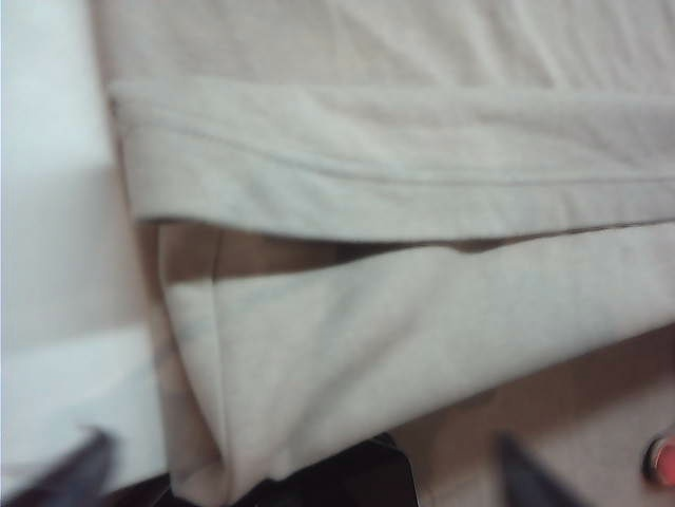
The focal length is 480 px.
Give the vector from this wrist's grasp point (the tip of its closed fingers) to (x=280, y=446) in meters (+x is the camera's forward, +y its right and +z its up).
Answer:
(0.039, -0.009, -0.015)

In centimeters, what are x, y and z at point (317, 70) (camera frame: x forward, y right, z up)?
(16.1, -1.0, 6.2)

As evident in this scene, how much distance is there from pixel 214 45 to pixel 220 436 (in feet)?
0.37

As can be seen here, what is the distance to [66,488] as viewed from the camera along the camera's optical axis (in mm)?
78

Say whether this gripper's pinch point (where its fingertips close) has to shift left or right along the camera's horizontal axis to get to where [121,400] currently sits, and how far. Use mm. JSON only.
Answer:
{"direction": "left", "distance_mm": 49}

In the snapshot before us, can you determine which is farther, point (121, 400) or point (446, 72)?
point (446, 72)

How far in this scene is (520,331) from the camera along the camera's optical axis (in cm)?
18.3

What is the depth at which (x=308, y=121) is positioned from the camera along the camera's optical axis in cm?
15.6

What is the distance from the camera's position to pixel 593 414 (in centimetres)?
124.6

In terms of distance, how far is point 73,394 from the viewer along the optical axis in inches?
4.73

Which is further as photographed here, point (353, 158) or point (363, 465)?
point (363, 465)

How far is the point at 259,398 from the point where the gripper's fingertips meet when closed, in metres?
0.04

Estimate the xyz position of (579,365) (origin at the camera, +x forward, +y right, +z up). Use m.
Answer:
(1.241, 0.601, -0.286)

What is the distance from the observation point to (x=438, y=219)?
0.573 ft

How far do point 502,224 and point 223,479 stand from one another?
133mm

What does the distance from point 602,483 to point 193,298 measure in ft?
4.68

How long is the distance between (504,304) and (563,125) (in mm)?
89

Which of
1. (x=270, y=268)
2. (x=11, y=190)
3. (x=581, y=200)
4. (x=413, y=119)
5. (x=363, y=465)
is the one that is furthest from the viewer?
(x=363, y=465)

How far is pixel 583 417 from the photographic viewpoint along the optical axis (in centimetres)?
122.9

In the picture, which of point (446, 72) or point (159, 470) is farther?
point (446, 72)

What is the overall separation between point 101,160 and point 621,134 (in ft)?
0.73

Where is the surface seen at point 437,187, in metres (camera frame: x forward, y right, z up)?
(0.176, 0.033, 0.025)

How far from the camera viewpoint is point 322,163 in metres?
0.16

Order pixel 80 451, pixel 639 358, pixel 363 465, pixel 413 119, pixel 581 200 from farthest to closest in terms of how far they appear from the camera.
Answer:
pixel 639 358, pixel 363 465, pixel 581 200, pixel 413 119, pixel 80 451

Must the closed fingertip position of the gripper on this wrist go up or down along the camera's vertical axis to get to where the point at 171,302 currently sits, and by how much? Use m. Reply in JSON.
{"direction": "up", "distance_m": 0.025}

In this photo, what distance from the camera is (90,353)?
0.12 metres

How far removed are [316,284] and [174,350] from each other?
0.05 meters
